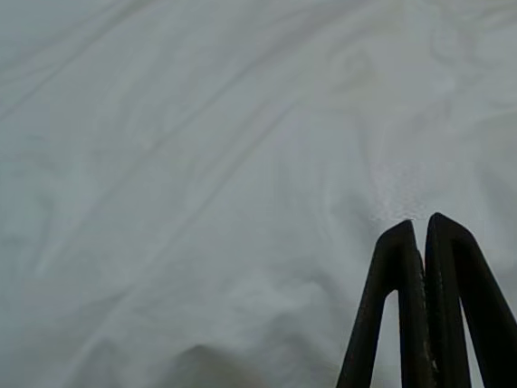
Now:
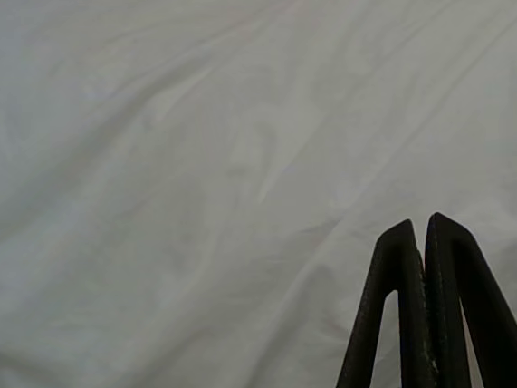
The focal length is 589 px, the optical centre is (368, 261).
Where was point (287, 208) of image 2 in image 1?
[69, 281]
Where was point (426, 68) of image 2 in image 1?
[205, 151]
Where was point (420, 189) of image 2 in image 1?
[200, 269]
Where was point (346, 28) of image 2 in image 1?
[128, 95]
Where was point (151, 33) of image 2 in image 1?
out of view
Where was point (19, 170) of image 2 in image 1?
out of view
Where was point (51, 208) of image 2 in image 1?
out of view
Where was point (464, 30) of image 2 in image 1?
[239, 116]
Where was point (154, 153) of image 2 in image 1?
out of view
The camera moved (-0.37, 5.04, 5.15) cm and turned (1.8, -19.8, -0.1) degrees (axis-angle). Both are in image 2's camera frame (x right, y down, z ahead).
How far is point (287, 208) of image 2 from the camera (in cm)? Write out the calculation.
Same point in image 1: (69, 281)
Lens distortion: small
With the camera's turn undone = (69, 281) rotated by (-1.8, 19.8, 0.1) degrees = (294, 296)
Shift in y = 296 - 208 = 88 px
Pixels from centre = 296 - 261 = 35 px
Depth = (focal length * move down - pixels from centre * move ahead) / shift = (589 * 5.04 - 35 * 5.15) / 88 = (2968.56 - 180.25) / 88 = 2788.31 / 88 = 31.7 cm
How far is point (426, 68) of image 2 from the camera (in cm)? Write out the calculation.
Same point in image 1: (205, 151)
Lens distortion: small
With the camera's turn undone = (205, 151) rotated by (-1.8, 19.8, 0.1) degrees = (413, 173)
Shift in y = 173 - 68 = 105 px
Pixels from centre = 173 - 261 = -88 px
Depth = (focal length * move down - pixels from centre * move ahead) / shift = (589 * 5.04 - (-88) * 5.15) / 105 = (2968.56 - (-453.2)) / 105 = 3421.76 / 105 = 32.6 cm
